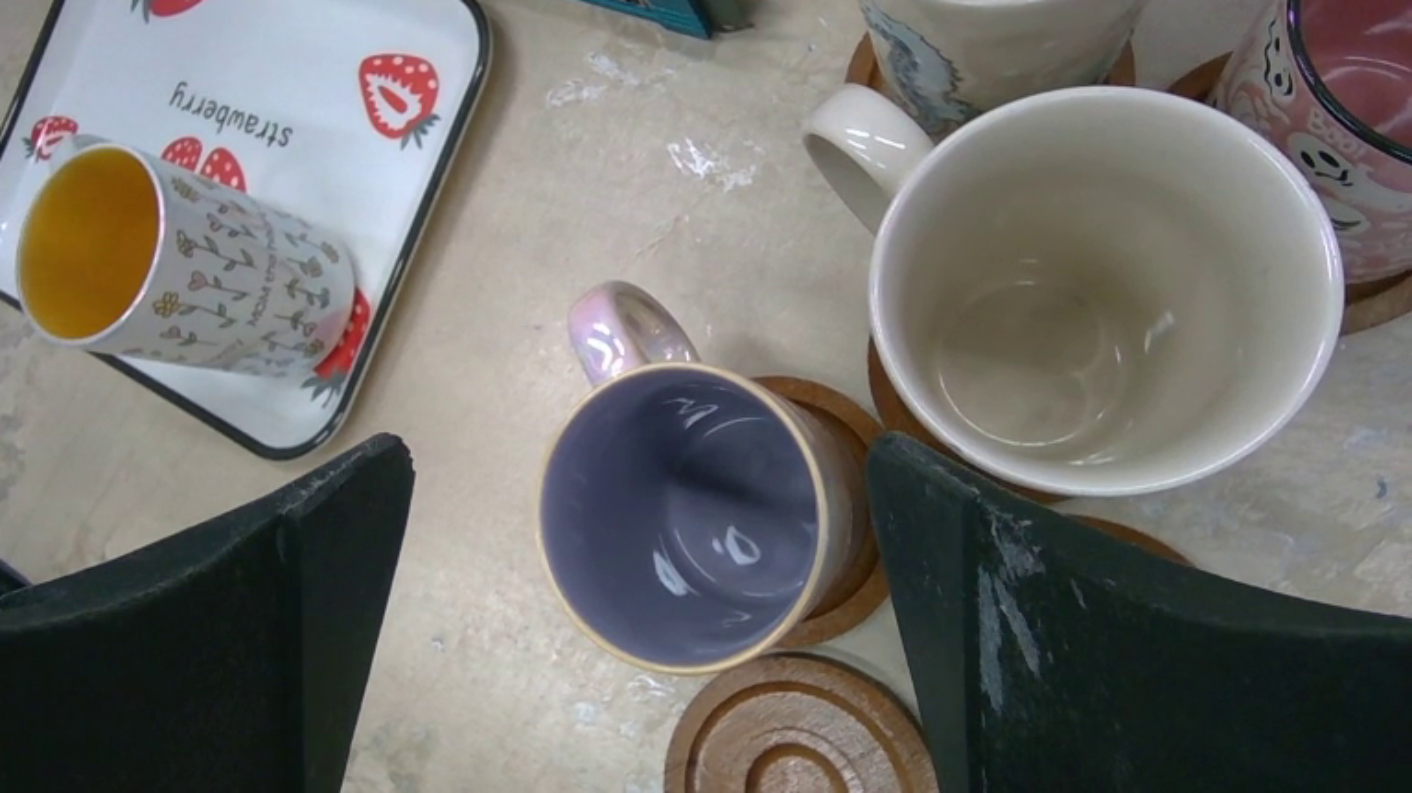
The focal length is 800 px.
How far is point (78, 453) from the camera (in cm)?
48.9
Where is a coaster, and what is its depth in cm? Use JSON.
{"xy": [790, 727], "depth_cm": 31.5}
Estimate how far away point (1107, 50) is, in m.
0.229
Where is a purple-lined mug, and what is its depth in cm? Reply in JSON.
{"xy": [698, 490], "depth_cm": 33.3}
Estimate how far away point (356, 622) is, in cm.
12.1
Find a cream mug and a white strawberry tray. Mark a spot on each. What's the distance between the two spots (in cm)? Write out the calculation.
Cream mug: at (1105, 264), depth ≈ 25.4 cm
White strawberry tray: at (271, 61), depth ≈ 47.1 cm
Difference in the image plane ≈ 39.8 cm
Depth difference = 47.1 − 25.4 = 21.7 cm
Total distance = √(difference in the image plane² + depth difference²) = √(39.8² + 21.7²) = 45.3 cm
